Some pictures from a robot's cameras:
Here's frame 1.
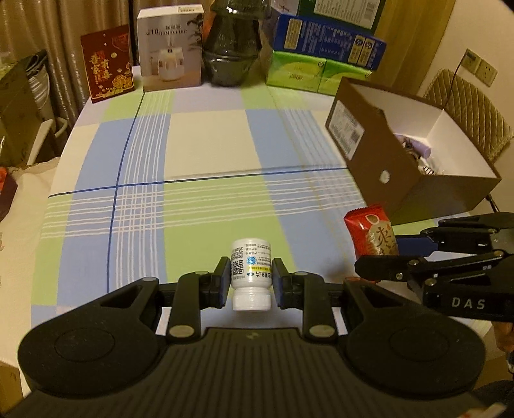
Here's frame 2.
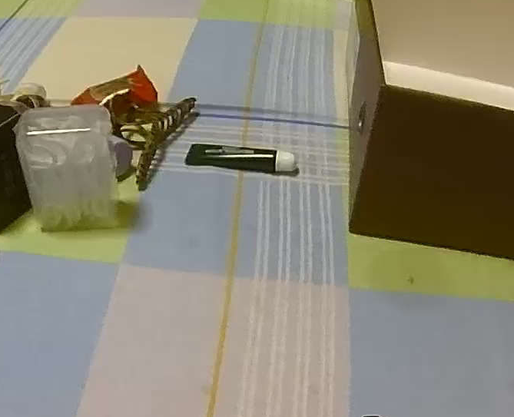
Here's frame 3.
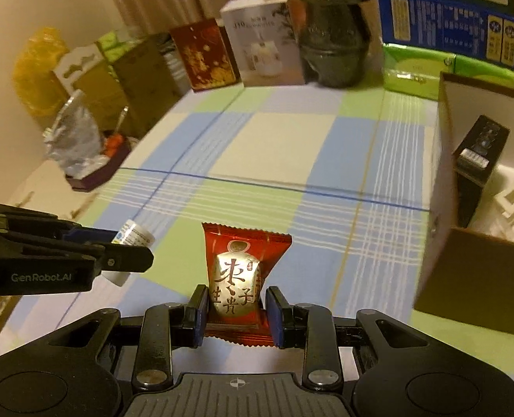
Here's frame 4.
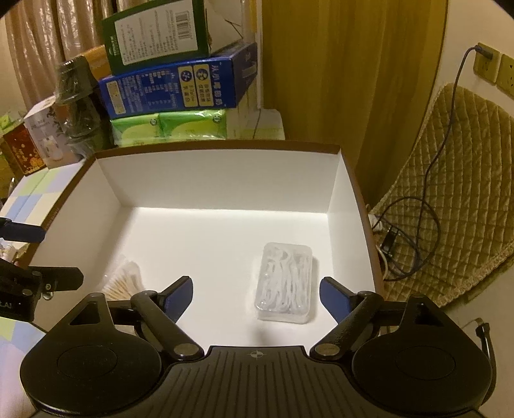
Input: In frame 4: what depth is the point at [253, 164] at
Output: Judging by eye, the point at [253, 164] is 28.0 cm from the camera.
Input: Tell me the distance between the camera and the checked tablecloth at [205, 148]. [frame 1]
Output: The checked tablecloth at [205, 148] sits 36.5 cm from the camera.
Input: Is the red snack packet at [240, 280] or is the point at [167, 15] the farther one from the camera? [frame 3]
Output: Between the red snack packet at [240, 280] and the point at [167, 15], the more distant from the lens is the point at [167, 15].
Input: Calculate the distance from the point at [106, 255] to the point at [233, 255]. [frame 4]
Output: distance from the point at [106, 255] to the point at [233, 255] is roughly 19.0 cm
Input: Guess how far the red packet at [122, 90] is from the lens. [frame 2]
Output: The red packet at [122, 90] sits 45.2 cm from the camera.
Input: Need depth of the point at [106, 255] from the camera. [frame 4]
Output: Looking through the camera, the point at [106, 255] is about 30.0 cm away.
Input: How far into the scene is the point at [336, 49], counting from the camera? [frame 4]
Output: In camera coordinates, the point at [336, 49] has a depth of 43.5 cm.
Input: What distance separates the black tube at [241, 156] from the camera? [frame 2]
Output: Looking through the camera, the black tube at [241, 156] is about 42.3 cm away.
